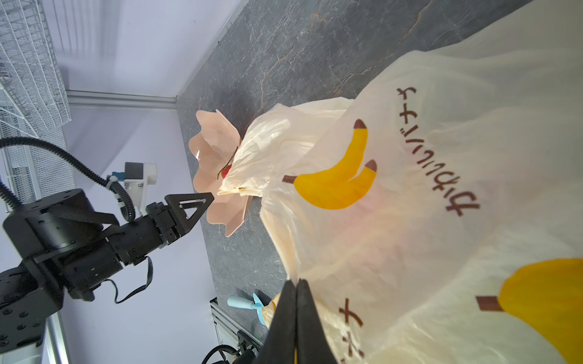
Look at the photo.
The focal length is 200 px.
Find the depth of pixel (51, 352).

approx. 0.513 meters

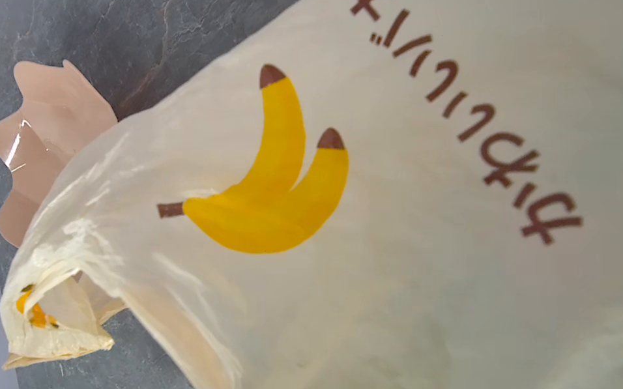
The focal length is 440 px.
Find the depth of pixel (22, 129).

approx. 0.425 meters

